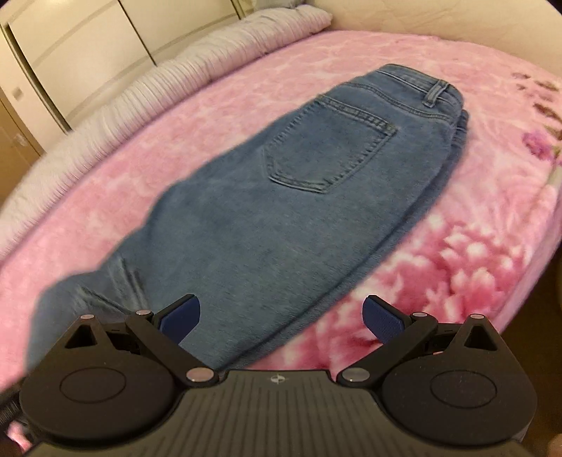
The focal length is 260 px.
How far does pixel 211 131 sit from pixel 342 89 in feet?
0.99

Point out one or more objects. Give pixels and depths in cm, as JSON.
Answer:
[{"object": "pink flowered blanket", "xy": [457, 264], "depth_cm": 15.8}]

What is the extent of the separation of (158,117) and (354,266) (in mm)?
820

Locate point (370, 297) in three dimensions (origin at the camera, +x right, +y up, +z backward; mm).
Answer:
(44, -28, -121)

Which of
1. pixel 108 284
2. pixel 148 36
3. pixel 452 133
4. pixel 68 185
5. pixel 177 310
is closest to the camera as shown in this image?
pixel 177 310

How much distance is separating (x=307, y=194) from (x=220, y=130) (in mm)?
324

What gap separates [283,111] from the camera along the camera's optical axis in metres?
0.43

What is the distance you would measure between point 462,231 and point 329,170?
0.437 feet

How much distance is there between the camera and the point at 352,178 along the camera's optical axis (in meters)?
0.23

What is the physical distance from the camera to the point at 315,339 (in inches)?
6.54

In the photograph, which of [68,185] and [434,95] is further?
[68,185]

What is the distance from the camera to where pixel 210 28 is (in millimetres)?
1505

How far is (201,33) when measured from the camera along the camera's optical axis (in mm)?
1500

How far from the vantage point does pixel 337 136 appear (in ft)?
0.84

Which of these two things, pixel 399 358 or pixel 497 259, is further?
pixel 497 259

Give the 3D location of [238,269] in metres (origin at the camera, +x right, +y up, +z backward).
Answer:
(-0.034, -0.025, -0.216)

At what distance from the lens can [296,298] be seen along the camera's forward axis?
183 millimetres

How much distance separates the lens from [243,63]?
2.525 feet
